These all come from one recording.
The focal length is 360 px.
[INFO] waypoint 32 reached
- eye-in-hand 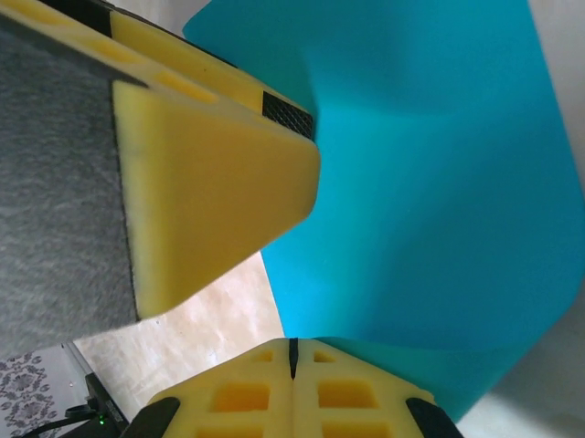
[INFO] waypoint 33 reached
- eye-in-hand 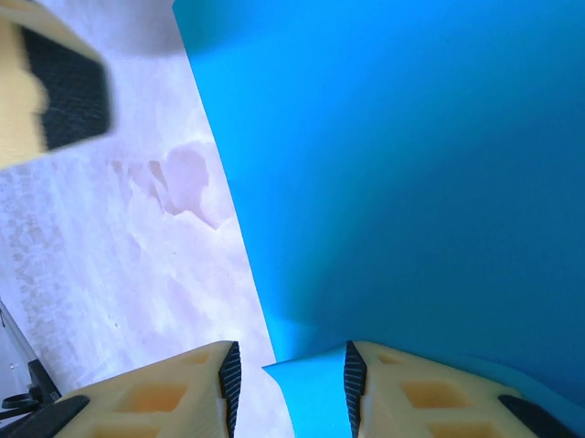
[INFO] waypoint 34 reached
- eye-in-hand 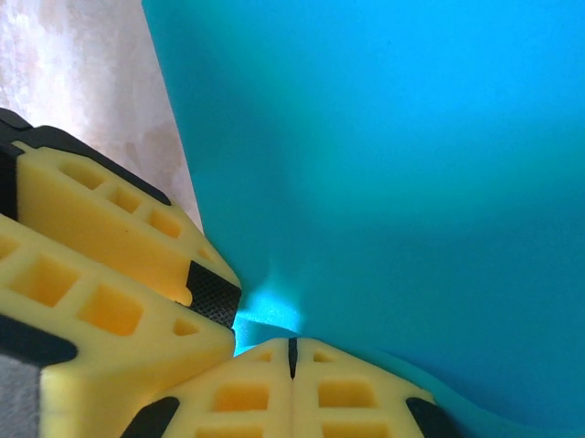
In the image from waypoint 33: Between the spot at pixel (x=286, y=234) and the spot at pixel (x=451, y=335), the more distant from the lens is the spot at pixel (x=286, y=234).
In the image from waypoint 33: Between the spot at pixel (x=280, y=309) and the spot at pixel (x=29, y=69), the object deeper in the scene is the spot at pixel (x=280, y=309).
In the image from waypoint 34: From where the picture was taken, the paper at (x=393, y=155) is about seven centimetres away.
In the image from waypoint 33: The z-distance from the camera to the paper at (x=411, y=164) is seven centimetres.
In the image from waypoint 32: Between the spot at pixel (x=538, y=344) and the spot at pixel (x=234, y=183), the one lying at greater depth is the spot at pixel (x=538, y=344).
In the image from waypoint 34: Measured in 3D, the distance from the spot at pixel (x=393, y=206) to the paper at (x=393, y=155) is one centimetre.
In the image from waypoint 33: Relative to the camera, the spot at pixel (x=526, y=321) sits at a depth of six centimetres.
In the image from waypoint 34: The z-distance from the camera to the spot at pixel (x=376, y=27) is seven centimetres.
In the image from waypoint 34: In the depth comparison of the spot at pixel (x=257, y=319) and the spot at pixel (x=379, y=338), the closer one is the spot at pixel (x=379, y=338).
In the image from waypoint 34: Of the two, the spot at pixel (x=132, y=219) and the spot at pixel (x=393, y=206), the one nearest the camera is the spot at pixel (x=393, y=206).
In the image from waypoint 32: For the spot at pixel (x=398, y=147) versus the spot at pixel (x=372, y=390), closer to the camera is the spot at pixel (x=372, y=390).
